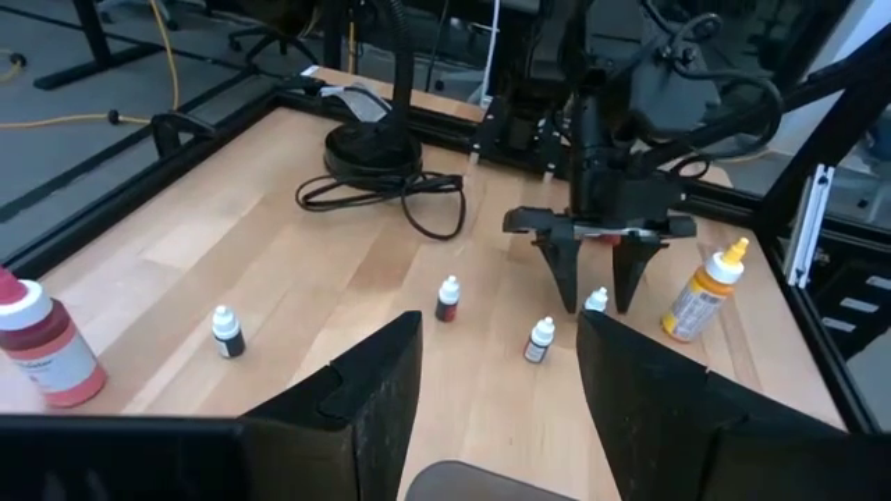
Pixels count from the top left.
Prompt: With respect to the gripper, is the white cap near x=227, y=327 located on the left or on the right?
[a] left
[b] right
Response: a

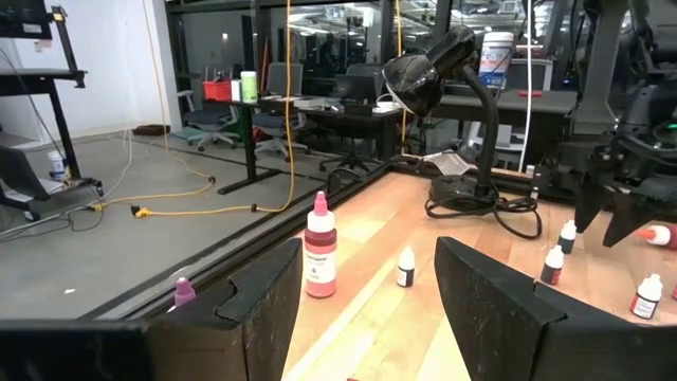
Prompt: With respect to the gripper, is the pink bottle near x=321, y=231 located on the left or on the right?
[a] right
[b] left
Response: b

